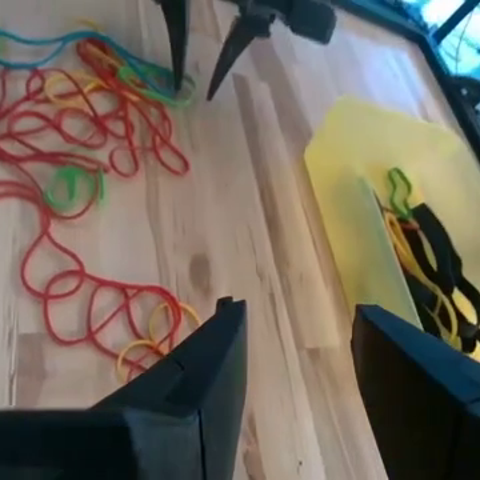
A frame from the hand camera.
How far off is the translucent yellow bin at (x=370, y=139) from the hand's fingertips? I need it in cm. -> Right now, the translucent yellow bin is 37.0 cm from the gripper tips.
